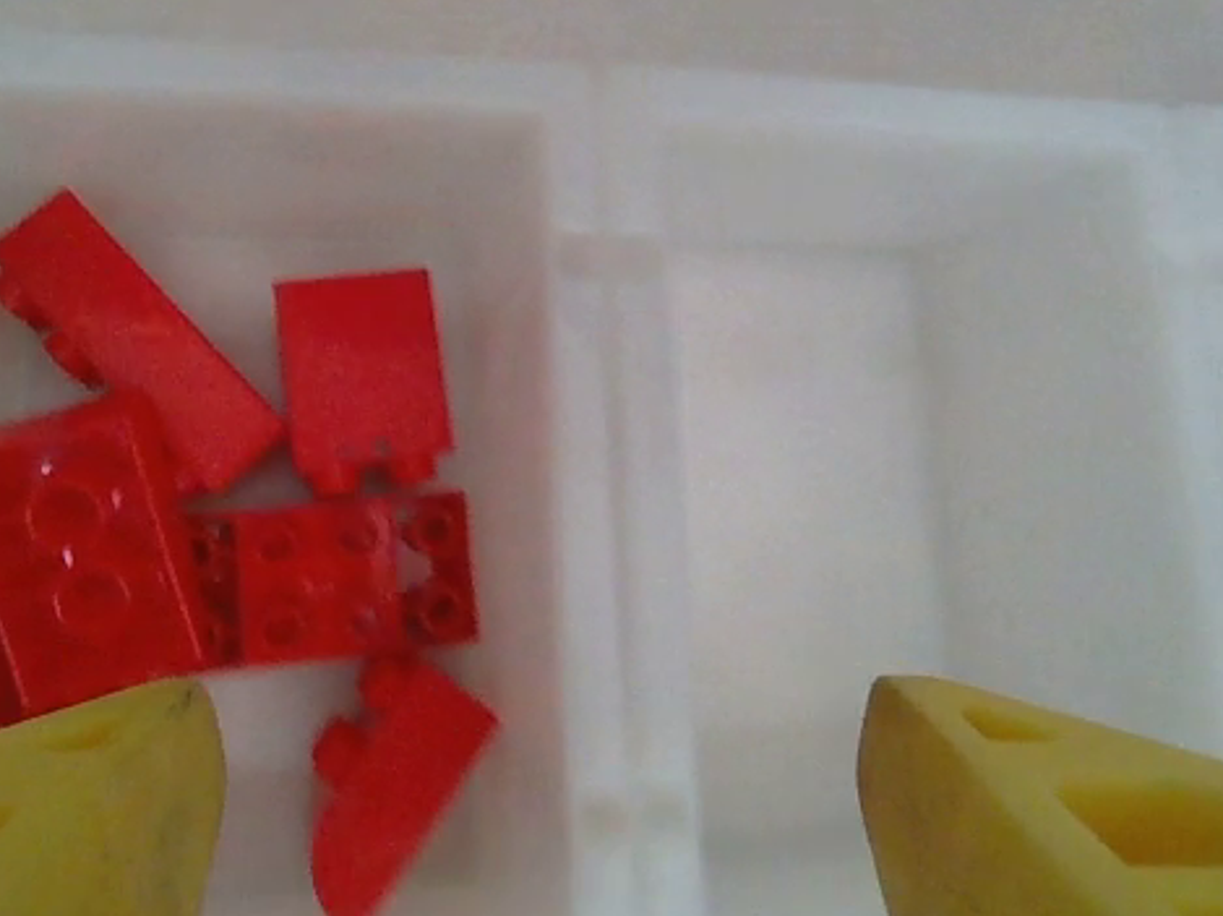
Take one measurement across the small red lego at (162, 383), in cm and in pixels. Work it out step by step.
True size ≈ 6.3 cm
Edge pixels: (16, 225), (243, 470)
Size in pixels = √((243 − 16)² + (470 − 225)²) = 334 px
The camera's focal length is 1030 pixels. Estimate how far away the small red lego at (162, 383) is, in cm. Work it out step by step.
Distance = focal length × true size / size in pixels = 1030 × 6.3 / 334 = 19.4 cm
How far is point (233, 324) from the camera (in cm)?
22.6
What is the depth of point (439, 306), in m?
0.24
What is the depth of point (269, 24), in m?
0.25
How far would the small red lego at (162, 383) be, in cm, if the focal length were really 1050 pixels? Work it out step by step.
Distance = focal length × true size / size in pixels = 1050 × 6.3 / 334 = 19.8 cm
